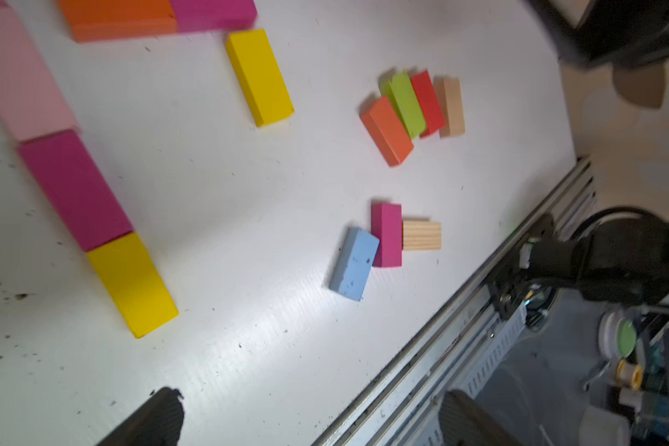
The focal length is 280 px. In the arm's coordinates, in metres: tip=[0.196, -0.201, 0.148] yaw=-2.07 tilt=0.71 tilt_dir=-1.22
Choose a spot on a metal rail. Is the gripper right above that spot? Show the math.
Metal rail: pixel (412, 384)
Spot straight below the gripper: (224, 322)
Offset right in the picture ≈ 0.203 m
Offset up in the picture ≈ -0.085 m
Picture right, in the arm's axes = (cos(yaw), sin(yaw)) = (cos(-2.07), sin(-2.07)) = (-0.479, -0.878)
Picture up, in the arm's axes = (-sin(yaw), cos(yaw)) = (0.878, -0.479)
Move = offset right * picture right + offset up * picture up = 0.203 * (-0.479, -0.878) + (-0.085) * (0.878, -0.479) = (-0.172, -0.138) m
Target = tip + move = (0.196, -0.201) + (-0.172, -0.138) = (0.024, -0.339) m
Length of the move = sqrt((-0.172)^2 + (-0.138)^2) = 0.221 m
Lined up (within 0.02 m)? 0.221 >= 0.02, so no
